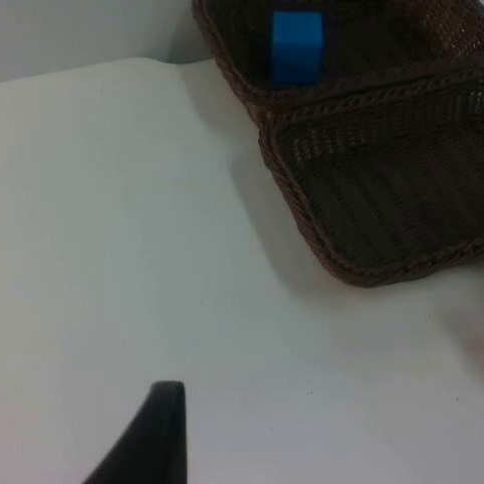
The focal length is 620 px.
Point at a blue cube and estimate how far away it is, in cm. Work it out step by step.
Location: (297, 37)
Edge pixels: (272, 47), (322, 47)
Size in pixels = 322 - 272 = 50 px
Actual size ≈ 4.8 cm
Distance from the camera = focal length · actual size / size in pixels = 620 · 4.8 / 50 = 59.5 cm
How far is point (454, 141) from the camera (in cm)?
61.4
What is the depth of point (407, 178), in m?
0.58
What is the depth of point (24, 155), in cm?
61.9
